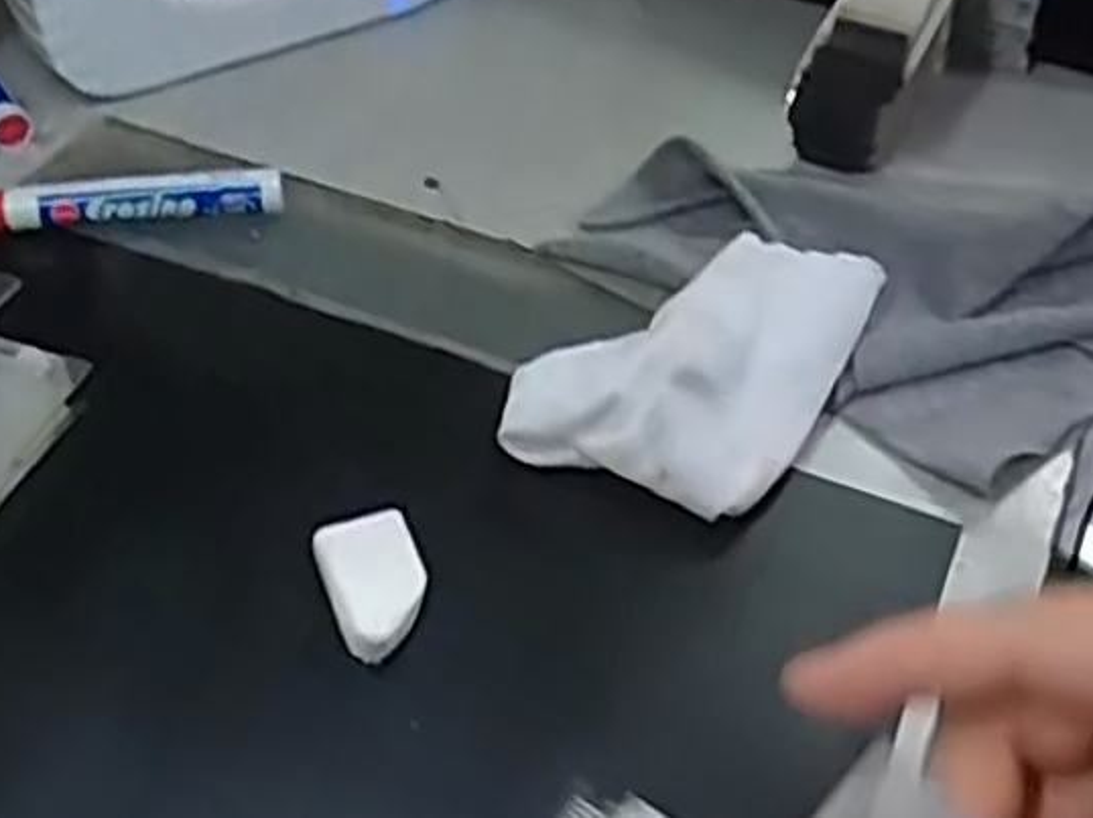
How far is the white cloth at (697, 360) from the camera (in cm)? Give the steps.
Edge pixels: (517, 367), (798, 455)
Actual span: about 9.0 cm
Apparent span = sqrt((798 - 517)^2 + (455 - 367)^2) = 294 px
Focal length: about 1350 px
Distance = focal length * actual span / apparent span = 1350 * 9.0 / 294 = 41.3 cm
